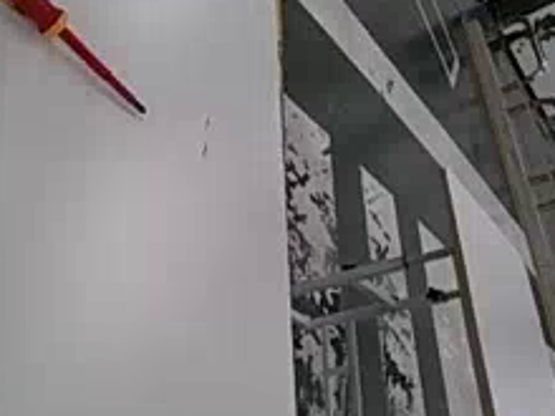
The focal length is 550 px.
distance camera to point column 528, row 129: 721 cm
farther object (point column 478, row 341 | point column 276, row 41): point column 478, row 341
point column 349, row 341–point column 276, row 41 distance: 124 cm
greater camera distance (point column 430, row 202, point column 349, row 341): point column 430, row 202
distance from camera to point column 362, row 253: 268 cm
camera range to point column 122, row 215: 41 cm
